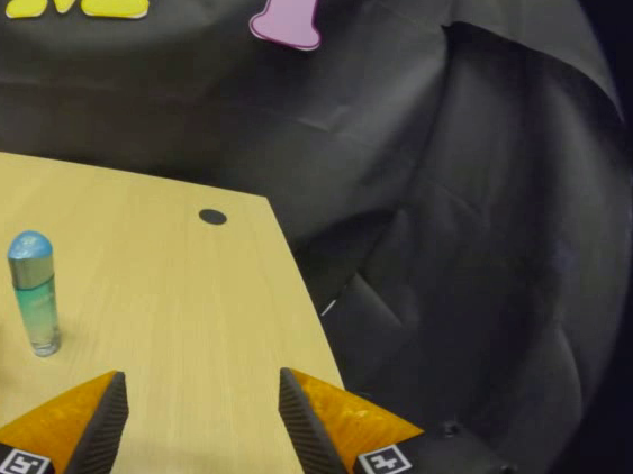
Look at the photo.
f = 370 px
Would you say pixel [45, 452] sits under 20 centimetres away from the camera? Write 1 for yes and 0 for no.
1
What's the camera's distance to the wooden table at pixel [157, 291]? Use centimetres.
around 42.0 centimetres
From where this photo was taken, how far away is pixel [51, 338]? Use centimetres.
around 25.0 centimetres
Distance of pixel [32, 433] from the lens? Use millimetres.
around 67 millimetres
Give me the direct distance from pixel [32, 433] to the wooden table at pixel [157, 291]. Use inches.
around 14.7 inches
